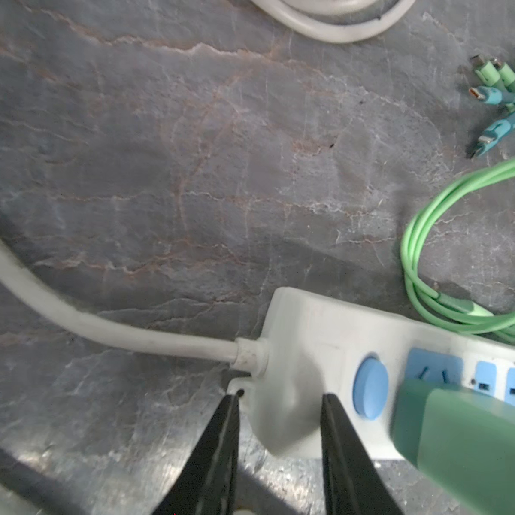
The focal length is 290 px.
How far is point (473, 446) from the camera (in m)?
0.08
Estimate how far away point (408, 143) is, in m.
0.16
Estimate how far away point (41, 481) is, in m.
0.09
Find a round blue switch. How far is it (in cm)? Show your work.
Location: (370, 389)
Endpoints: (353, 383), (388, 392)
Size in pixels = √((388 - 353)² + (392 - 383)²) = 36 px
Real size ≈ 1.4 cm
Depth = focal length × real size / size in pixels = 290 × 1.4 / 36 = 11.3 cm
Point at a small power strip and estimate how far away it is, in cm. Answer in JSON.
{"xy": [321, 335], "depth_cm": 10.0}
